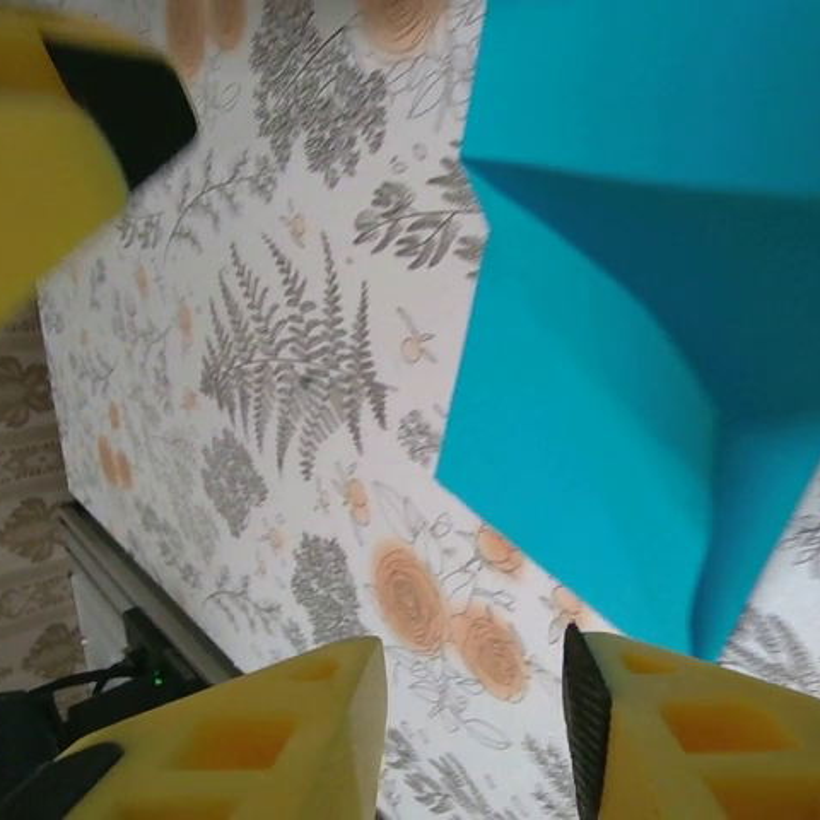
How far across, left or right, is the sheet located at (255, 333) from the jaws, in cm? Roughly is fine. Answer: 9 centimeters left or so.
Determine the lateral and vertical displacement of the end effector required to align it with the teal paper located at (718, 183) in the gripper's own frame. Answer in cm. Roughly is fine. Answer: Go 5 centimeters right and 6 centimeters up.
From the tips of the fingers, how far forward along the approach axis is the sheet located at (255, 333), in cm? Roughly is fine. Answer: Looks like 20 centimeters.
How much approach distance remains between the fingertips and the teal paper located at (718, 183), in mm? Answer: Roughly 65 millimeters ahead of the tips.
